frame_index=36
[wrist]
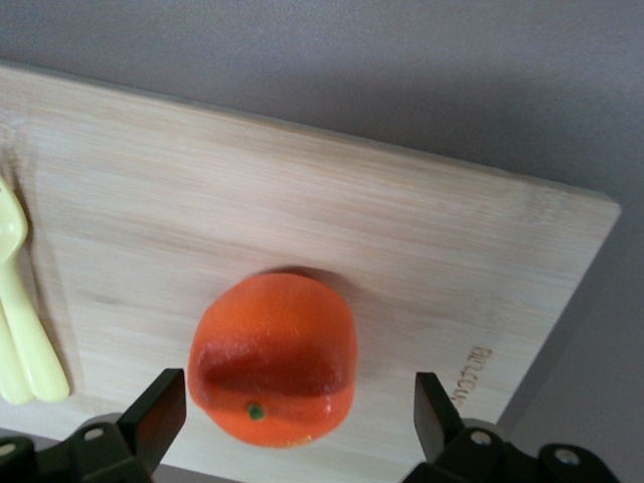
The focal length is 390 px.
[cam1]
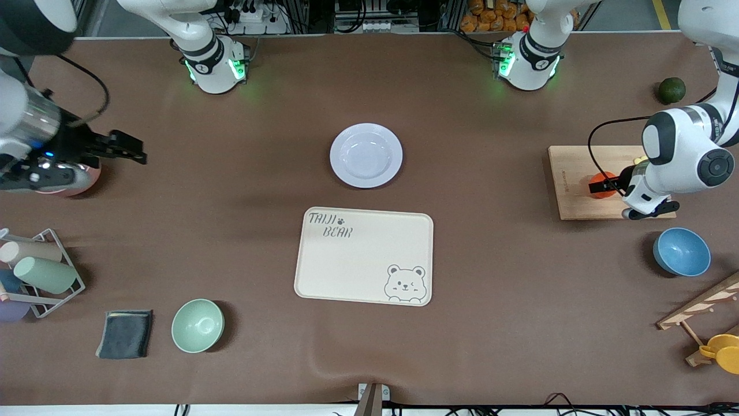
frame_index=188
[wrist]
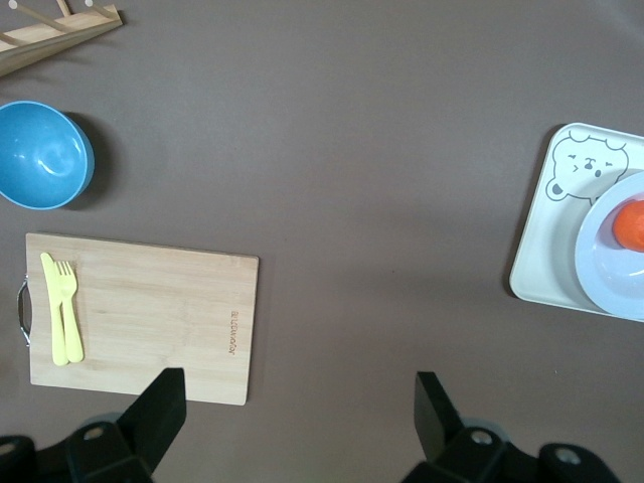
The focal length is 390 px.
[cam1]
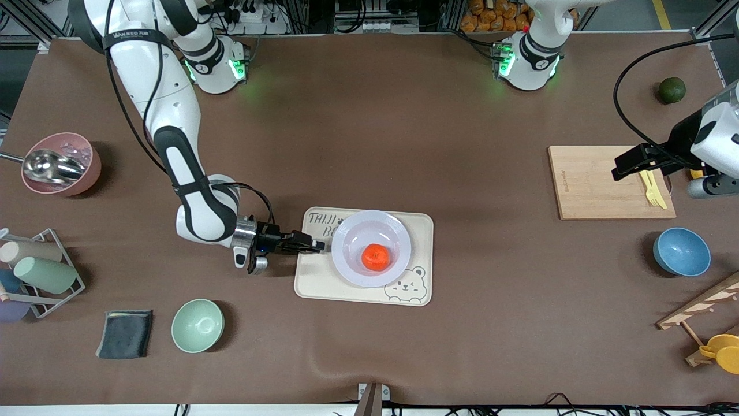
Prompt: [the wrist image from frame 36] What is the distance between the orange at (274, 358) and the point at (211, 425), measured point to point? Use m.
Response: 0.128

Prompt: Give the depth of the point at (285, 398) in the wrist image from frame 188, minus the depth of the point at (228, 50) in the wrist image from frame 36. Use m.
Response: 0.464

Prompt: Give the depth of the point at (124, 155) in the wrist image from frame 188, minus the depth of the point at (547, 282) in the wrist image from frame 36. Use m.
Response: 0.368

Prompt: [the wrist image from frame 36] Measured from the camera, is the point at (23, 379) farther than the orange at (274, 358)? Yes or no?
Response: Yes.

